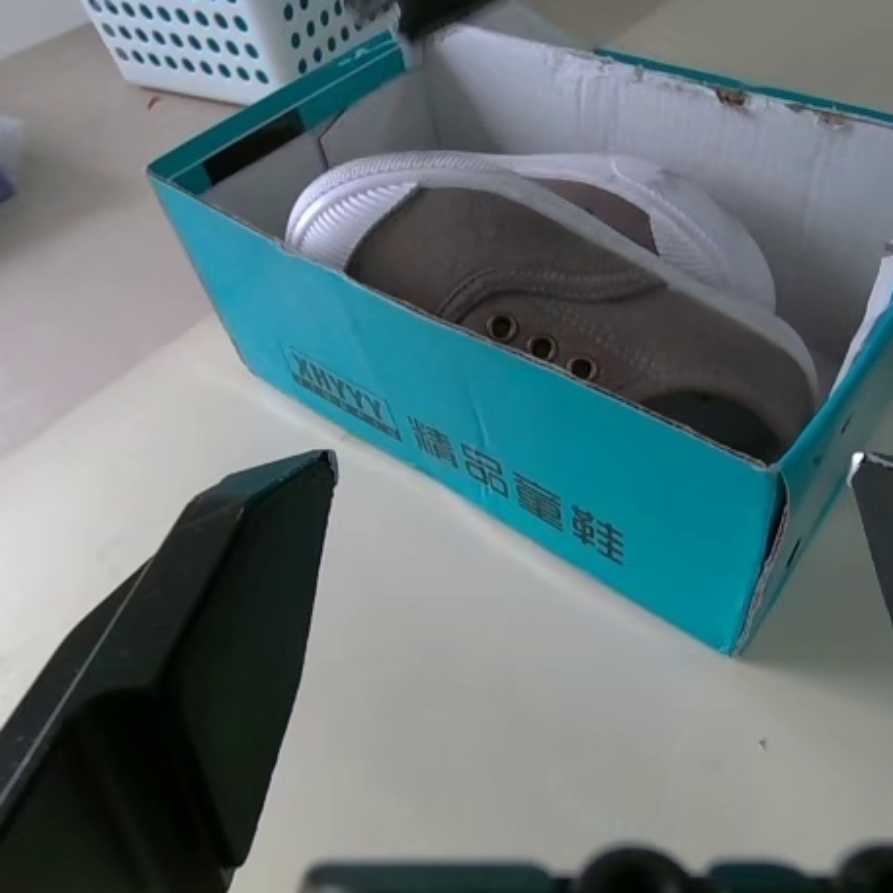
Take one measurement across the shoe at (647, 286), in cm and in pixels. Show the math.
True size: about 13.9 cm
Edge pixels: (363, 159), (811, 360)
Apparent size = sqrt((811 - 363)^2 + (360 - 159)^2) = 491 px
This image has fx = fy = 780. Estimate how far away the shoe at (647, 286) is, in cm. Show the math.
Distance from the camera = focal length * true size / apparent size = 780 * 13.9 / 491 = 22.1 cm
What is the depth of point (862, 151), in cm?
23.1
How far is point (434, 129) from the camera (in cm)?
32.5
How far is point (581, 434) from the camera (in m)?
0.173
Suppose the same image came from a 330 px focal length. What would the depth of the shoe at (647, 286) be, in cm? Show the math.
Distance from the camera = focal length * true size / apparent size = 330 * 13.9 / 491 = 9.3 cm
